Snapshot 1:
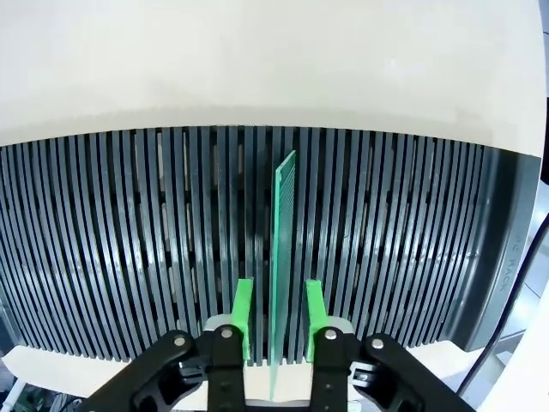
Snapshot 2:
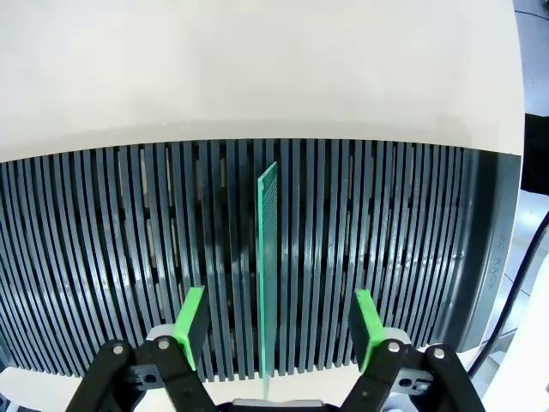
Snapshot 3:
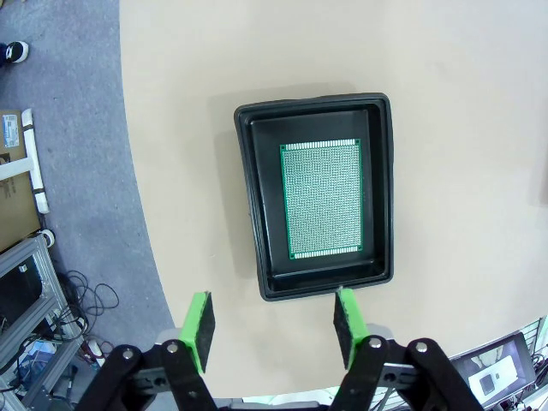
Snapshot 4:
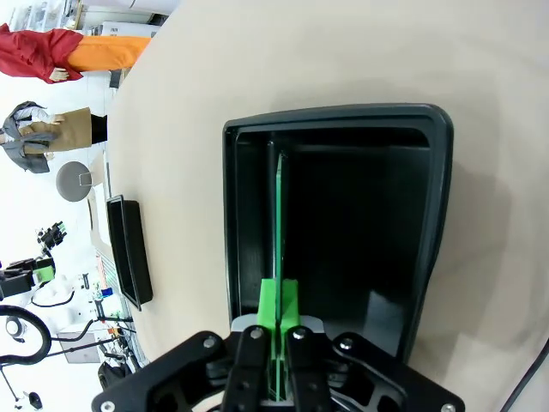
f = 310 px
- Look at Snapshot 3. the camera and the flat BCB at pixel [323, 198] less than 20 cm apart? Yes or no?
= no
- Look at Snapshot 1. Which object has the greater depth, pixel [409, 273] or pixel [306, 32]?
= pixel [409, 273]
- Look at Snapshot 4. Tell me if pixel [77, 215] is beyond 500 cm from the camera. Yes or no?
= no
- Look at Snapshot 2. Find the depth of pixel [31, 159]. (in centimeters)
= 15.3
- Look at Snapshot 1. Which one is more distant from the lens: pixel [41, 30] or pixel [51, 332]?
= pixel [51, 332]
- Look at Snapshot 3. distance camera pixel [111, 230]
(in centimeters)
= 120.1
